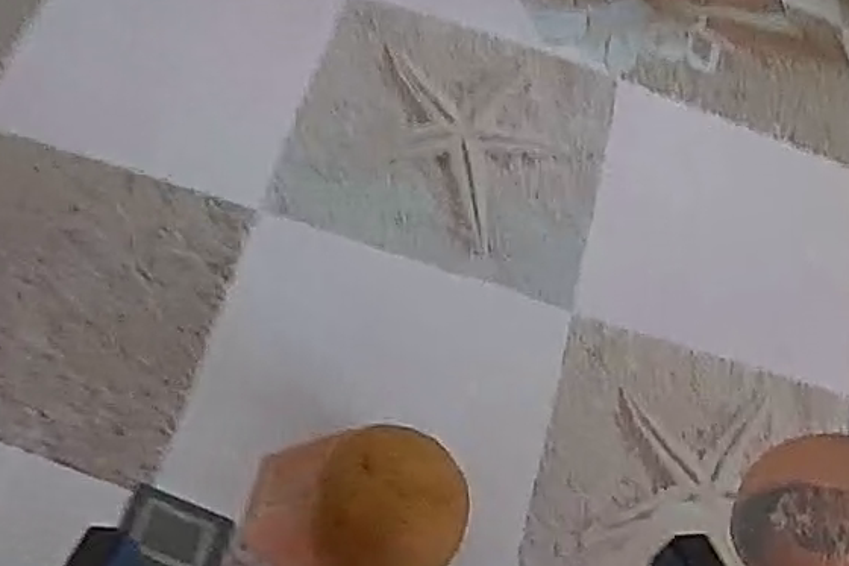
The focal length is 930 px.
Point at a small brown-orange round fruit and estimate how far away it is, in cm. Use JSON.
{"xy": [391, 504], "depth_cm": 14.3}
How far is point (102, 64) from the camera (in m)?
0.197
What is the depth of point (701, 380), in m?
0.183
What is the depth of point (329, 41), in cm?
20.7
